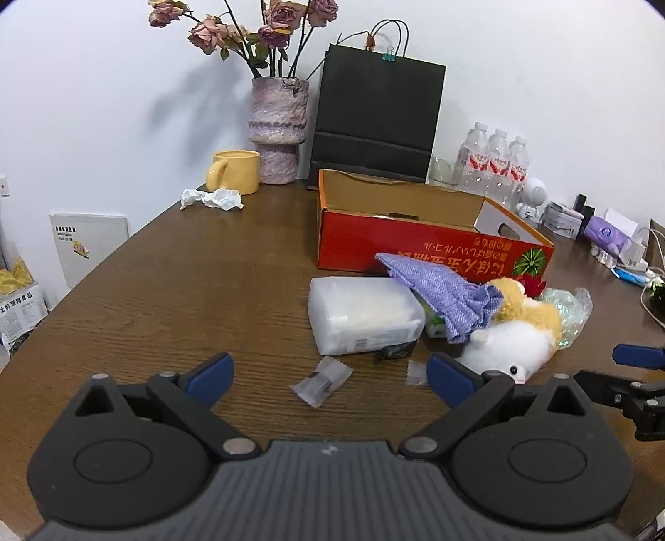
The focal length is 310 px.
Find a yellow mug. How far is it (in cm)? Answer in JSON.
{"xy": [235, 173], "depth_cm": 54.7}
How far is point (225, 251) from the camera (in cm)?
37.4
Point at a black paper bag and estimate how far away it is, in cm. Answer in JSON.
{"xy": [376, 121], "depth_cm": 58.7}
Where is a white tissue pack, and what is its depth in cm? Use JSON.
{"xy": [362, 314], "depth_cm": 23.3}
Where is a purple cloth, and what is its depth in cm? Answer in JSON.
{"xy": [441, 291], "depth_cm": 27.2}
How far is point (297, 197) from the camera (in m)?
0.597
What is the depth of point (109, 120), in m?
0.659
